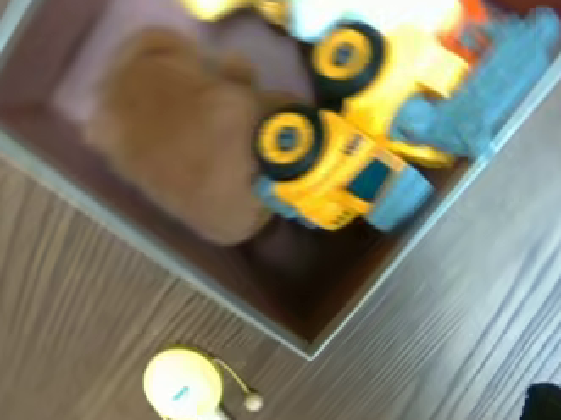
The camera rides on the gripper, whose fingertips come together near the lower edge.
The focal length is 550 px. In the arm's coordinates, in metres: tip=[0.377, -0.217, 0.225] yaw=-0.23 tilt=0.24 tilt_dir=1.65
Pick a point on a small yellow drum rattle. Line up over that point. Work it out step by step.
Small yellow drum rattle: at (185, 383)
Spot straight below the gripper: (279, 204)
Error right in the image ≈ -0.058 m
Error up in the image ≈ -0.133 m
Image right, in the arm's axes = (cos(yaw), sin(yaw)) = (cos(-0.23), sin(-0.23)) = (0.974, -0.228)
Image up, in the arm's axes = (-sin(yaw), cos(yaw)) = (0.228, 0.974)
Move = error right × image right + error up × image up = -0.058 × (0.974, -0.228) + (-0.133) × (0.228, 0.974) = (-0.087, -0.116) m
New position = tip + move = (0.377, -0.217) + (-0.087, -0.116) = (0.290, -0.333) m
Distance to move = √((-0.087)² + (-0.116)²) = 0.145 m
Already lined up (within 0.02 m)? 0.145 ≥ 0.02, so no
